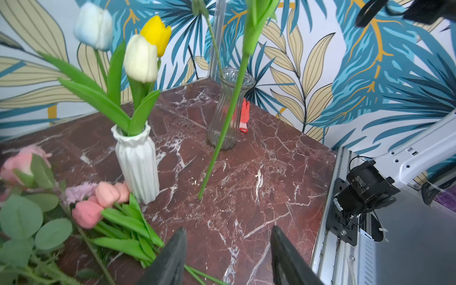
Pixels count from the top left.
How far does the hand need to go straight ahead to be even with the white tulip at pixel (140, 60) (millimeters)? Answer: 129
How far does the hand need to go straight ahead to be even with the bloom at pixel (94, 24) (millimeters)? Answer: 142
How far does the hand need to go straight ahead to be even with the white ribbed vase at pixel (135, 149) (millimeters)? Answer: 163
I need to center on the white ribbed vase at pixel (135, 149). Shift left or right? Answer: left
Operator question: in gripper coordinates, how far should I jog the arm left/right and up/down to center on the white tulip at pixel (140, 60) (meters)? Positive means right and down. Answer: (-0.095, -0.083)
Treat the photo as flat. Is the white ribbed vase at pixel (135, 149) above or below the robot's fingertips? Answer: above
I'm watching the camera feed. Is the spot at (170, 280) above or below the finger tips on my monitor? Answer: below
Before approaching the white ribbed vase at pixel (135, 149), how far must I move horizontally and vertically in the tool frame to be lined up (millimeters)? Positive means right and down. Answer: (-149, 38)
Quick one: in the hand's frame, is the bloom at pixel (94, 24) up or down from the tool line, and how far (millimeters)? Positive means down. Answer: -116
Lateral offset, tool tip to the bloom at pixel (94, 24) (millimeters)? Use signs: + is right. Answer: -142
